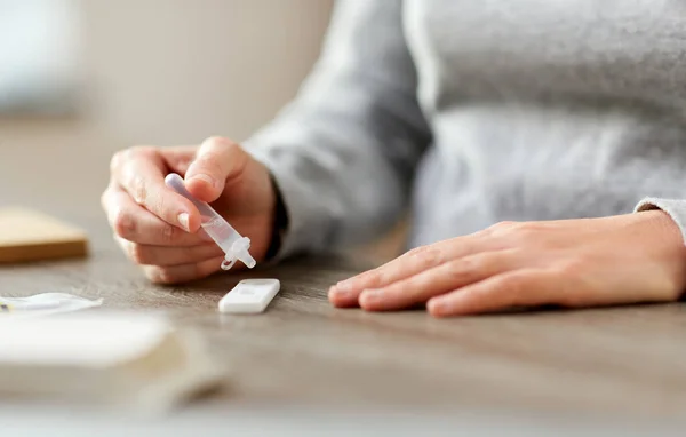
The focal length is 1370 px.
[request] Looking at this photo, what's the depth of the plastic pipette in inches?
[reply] I'd estimate 25.0in.
